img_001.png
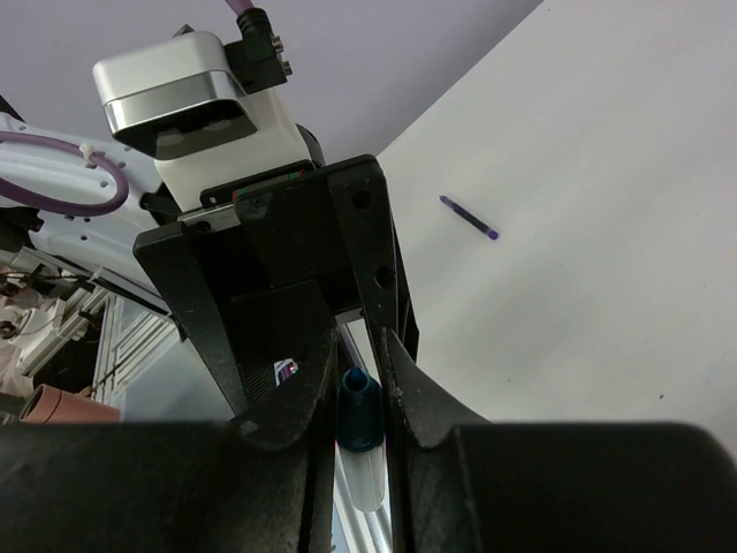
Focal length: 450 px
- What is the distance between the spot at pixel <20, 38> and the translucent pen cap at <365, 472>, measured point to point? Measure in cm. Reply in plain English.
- The actual distance between the spot at pixel <20, 38> and the translucent pen cap at <365, 472> is close to 70.0 cm.
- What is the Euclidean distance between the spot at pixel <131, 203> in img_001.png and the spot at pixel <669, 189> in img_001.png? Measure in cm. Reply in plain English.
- A straight line from the spot at pixel <131, 203> in img_001.png to the spot at pixel <669, 189> in img_001.png would be 45.3 cm long.
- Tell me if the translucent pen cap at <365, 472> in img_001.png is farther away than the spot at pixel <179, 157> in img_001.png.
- No.
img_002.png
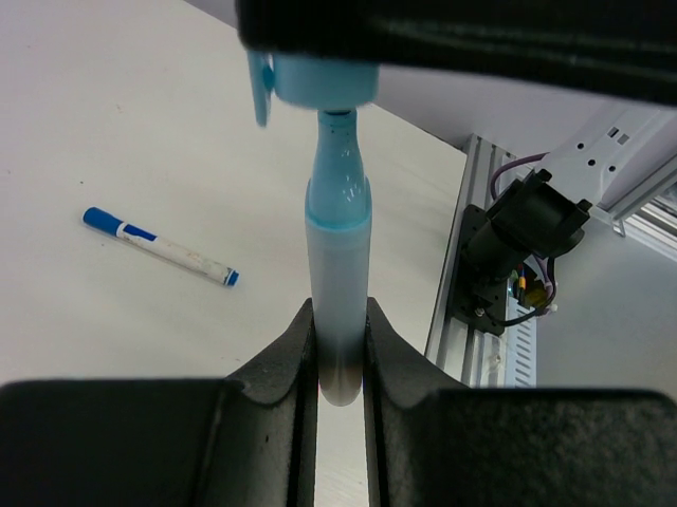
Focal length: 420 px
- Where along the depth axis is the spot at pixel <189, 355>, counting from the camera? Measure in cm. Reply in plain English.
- Along the camera's viewing axis, the spot at pixel <189, 355> is 33.6 cm out.
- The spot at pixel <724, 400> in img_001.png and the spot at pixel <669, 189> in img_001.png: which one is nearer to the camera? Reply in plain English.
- Weighing the spot at pixel <724, 400> in img_001.png against the spot at pixel <669, 189> in img_001.png for camera distance, the nearer is the spot at pixel <724, 400> in img_001.png.
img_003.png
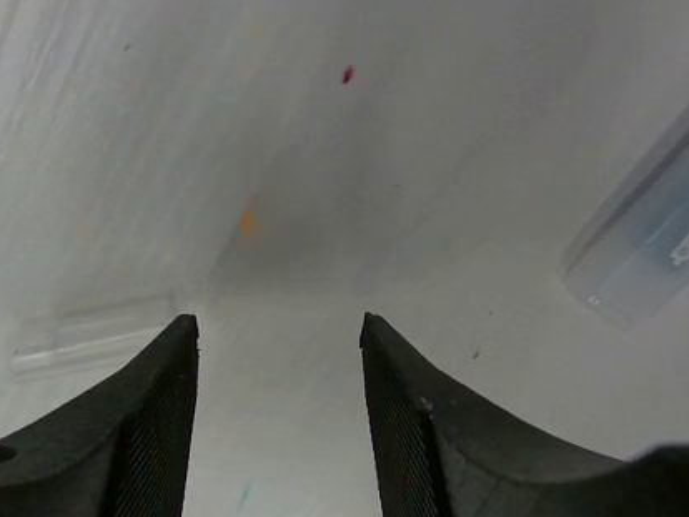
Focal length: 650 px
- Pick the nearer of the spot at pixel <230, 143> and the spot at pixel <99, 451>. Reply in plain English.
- Between the spot at pixel <230, 143> and the spot at pixel <99, 451>, the one closer to the camera is the spot at pixel <99, 451>.
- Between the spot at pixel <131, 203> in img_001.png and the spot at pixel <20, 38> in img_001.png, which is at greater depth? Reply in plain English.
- Comparing the spot at pixel <20, 38> in img_001.png and the spot at pixel <131, 203> in img_001.png, the more distant object is the spot at pixel <20, 38> in img_001.png.
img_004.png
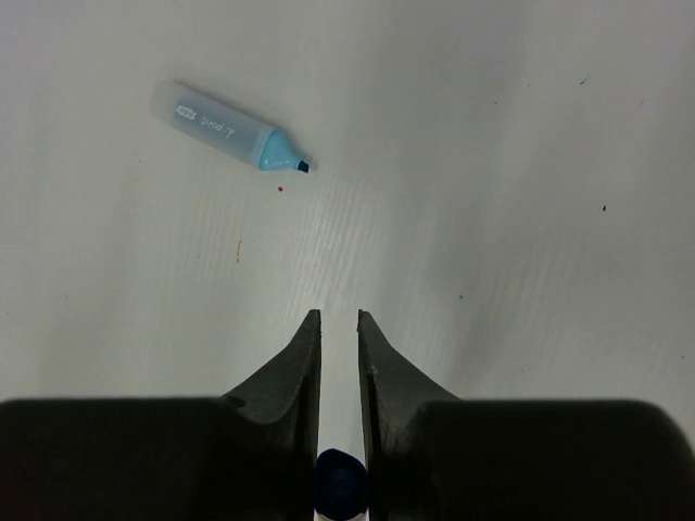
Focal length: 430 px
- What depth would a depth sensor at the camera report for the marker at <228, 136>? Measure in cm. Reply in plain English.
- From where the picture was taken, the marker at <228, 136> is about 22.8 cm away.
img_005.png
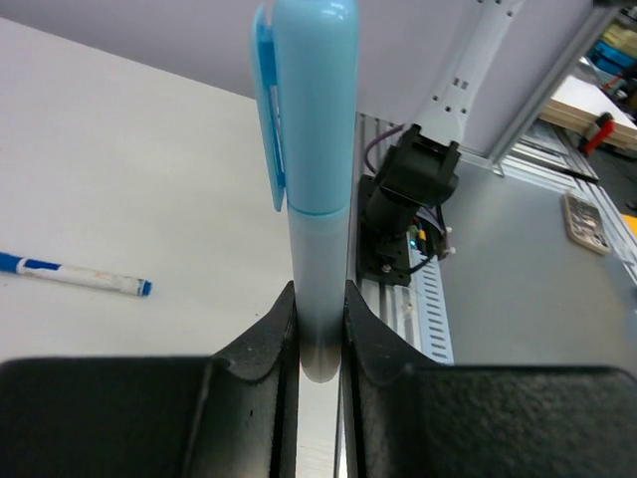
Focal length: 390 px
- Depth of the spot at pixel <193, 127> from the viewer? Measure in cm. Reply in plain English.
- The spot at pixel <193, 127> sits 57.3 cm from the camera.
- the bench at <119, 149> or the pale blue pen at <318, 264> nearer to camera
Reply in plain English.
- Of the bench at <119, 149> and the pale blue pen at <318, 264>, the lower depth value goes to the pale blue pen.
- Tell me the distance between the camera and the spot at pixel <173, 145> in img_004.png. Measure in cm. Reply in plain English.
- The camera is separated from the spot at pixel <173, 145> in img_004.png by 25.2 cm.
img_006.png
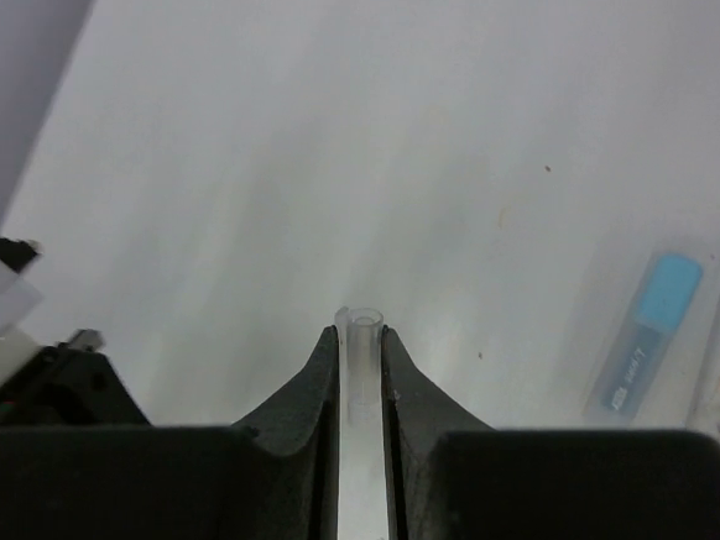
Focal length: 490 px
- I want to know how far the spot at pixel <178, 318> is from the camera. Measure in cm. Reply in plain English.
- In this image, the depth of the spot at pixel <178, 318> is roughly 43.0 cm.
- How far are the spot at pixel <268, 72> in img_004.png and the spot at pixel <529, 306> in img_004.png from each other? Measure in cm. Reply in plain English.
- Going straight from the spot at pixel <268, 72> in img_004.png to the spot at pixel <529, 306> in img_004.png covers 18.3 cm.
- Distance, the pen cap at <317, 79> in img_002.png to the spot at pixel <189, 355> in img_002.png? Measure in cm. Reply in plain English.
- The straight-line distance between the pen cap at <317, 79> in img_002.png and the spot at pixel <189, 355> in img_002.png is 31.7 cm.
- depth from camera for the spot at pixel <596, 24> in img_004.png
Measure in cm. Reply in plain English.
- The spot at pixel <596, 24> in img_004.png lies at roughly 18.3 cm from the camera.
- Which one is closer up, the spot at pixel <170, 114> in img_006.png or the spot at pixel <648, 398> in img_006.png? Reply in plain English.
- Of the spot at pixel <170, 114> in img_006.png and the spot at pixel <648, 398> in img_006.png, the shallower in depth is the spot at pixel <648, 398> in img_006.png.
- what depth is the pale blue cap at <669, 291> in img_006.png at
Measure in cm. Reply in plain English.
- In camera coordinates, the pale blue cap at <669, 291> in img_006.png has a depth of 28.0 cm.
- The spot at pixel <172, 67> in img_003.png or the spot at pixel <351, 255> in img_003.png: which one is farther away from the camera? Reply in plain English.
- Between the spot at pixel <172, 67> in img_003.png and the spot at pixel <351, 255> in img_003.png, the more distant from the lens is the spot at pixel <351, 255> in img_003.png.
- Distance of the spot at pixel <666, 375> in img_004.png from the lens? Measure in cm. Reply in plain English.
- The depth of the spot at pixel <666, 375> in img_004.png is 19.4 cm.
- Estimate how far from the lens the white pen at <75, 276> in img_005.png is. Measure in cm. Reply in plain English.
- The camera's distance to the white pen at <75, 276> in img_005.png comes out to 35.5 cm.
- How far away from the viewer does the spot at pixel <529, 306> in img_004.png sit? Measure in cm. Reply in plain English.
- The picture puts the spot at pixel <529, 306> in img_004.png at a depth of 20.7 cm.
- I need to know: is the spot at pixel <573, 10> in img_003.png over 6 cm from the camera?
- Yes.
